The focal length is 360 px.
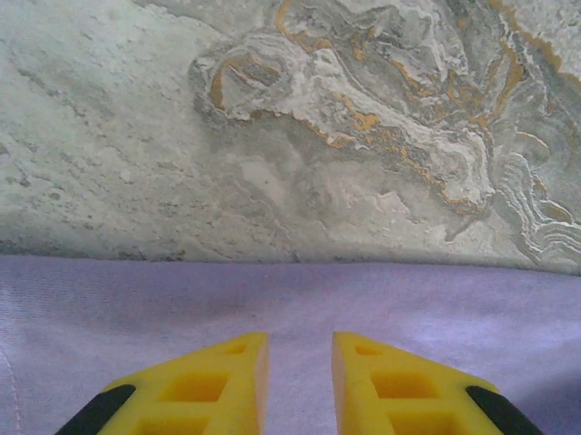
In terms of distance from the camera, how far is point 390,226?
0.12 m

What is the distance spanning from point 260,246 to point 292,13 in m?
0.07

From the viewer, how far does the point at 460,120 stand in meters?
0.11

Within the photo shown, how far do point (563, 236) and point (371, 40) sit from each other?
0.337 ft

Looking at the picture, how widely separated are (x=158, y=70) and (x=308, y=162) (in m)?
0.05

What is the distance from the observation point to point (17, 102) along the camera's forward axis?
0.308 feet

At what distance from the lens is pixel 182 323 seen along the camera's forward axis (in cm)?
11.7

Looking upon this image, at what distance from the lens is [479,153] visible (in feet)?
0.39

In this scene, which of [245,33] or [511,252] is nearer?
[245,33]

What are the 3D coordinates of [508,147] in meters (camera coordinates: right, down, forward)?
(0.072, -0.024, 0.118)

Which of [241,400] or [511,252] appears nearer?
[241,400]

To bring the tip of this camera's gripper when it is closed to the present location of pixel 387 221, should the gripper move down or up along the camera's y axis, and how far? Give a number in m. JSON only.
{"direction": "up", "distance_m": 0.034}

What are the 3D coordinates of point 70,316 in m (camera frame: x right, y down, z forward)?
(-0.068, 0.030, 0.107)

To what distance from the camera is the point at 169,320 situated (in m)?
0.12

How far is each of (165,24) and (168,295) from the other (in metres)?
0.08

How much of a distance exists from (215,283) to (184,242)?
1.6cm

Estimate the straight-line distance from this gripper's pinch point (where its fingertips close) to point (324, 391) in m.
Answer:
0.05

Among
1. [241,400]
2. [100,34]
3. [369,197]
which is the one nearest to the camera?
[241,400]

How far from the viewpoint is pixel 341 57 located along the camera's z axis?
103 mm

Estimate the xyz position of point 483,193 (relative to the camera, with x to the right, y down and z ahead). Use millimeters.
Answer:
(65, -8, 122)

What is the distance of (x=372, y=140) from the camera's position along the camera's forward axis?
0.11 meters

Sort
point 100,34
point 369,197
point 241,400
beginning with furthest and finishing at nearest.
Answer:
point 369,197 → point 100,34 → point 241,400

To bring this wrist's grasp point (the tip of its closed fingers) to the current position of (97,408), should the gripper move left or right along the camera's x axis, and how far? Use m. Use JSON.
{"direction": "left", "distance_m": 0.033}

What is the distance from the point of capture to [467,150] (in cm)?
11.7

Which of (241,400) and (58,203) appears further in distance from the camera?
(58,203)

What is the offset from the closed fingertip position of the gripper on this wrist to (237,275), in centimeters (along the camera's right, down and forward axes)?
(-2.0, -1.7, 2.3)

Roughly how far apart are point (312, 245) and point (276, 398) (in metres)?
0.06
